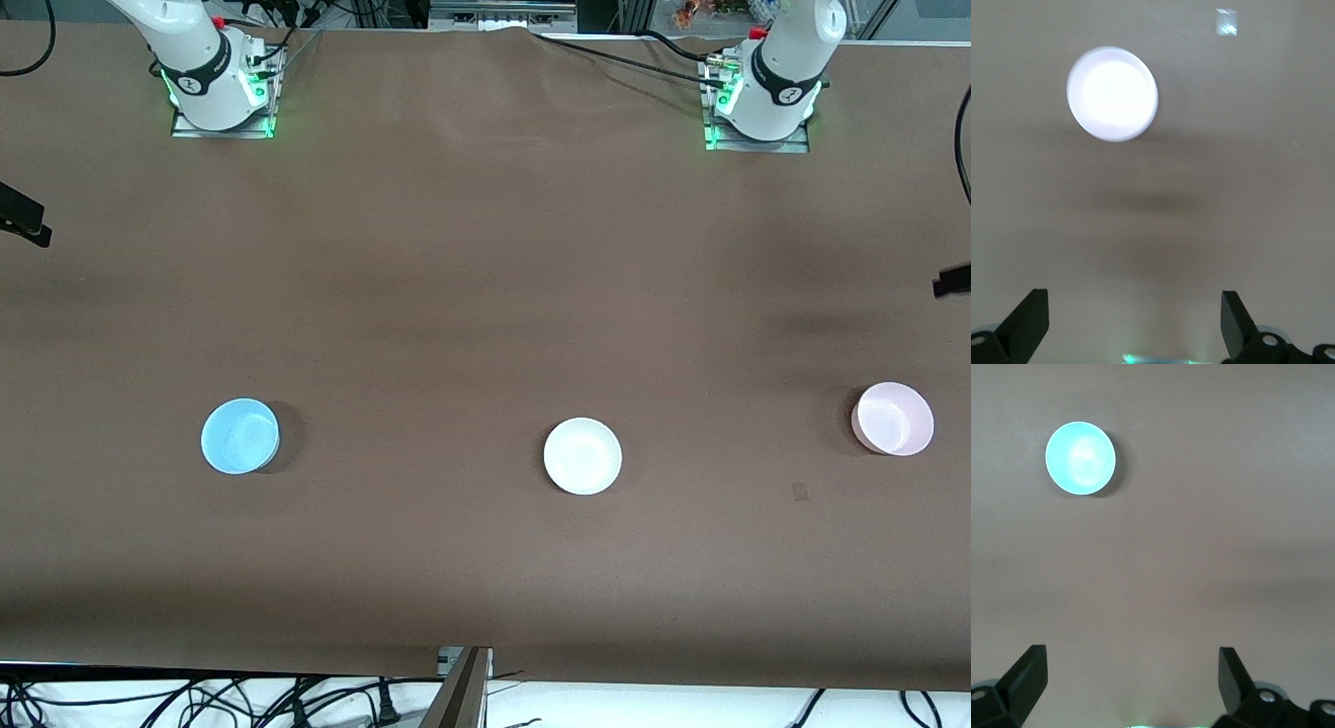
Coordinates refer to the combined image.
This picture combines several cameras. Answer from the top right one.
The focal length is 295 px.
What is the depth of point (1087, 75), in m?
0.414
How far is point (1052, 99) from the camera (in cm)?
44.1
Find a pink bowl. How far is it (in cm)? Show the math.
Position in the image: (1112, 94)
Opposite edges: (1077, 60), (1146, 128)
Apparent size = √((1146 − 1077)² + (128 − 60)²) = 97 px
True size ≈ 13.1 cm
Depth = focal length × true size / apparent size = 295 × 13.1 / 97 = 39.8 cm
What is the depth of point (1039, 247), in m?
0.533
